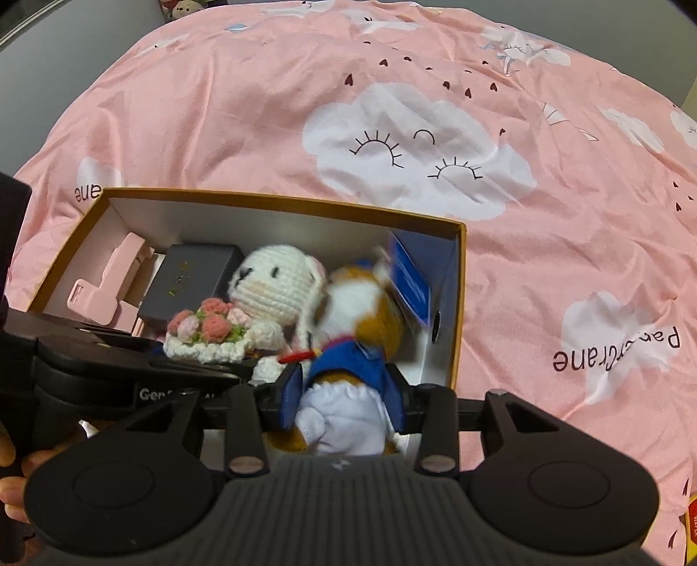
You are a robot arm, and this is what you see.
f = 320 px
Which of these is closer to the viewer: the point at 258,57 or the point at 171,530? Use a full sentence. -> Between the point at 258,57 and the point at 171,530, the lens is nearest to the point at 171,530.
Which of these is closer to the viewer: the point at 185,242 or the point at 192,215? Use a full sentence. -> Between the point at 185,242 and the point at 192,215, the lens is nearest to the point at 192,215.
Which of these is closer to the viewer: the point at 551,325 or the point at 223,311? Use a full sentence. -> Between the point at 551,325 and the point at 223,311, the lens is nearest to the point at 223,311.
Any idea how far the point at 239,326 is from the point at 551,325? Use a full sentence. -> The point at 239,326 and the point at 551,325 are 23.4 centimetres apart.
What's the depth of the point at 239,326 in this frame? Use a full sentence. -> In camera coordinates, the point at 239,326 has a depth of 17.2 centimetres.
